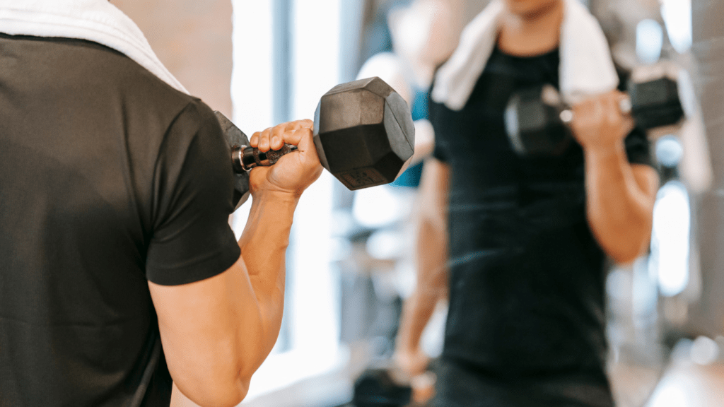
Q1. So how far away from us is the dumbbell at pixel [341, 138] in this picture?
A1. I'd say 76.7 centimeters.

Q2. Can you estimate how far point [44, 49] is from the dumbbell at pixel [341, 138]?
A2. 35.6 centimeters

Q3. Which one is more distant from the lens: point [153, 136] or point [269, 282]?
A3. Point [269, 282], it's more distant.

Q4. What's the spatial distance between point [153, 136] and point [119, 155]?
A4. roughly 4.0 centimeters

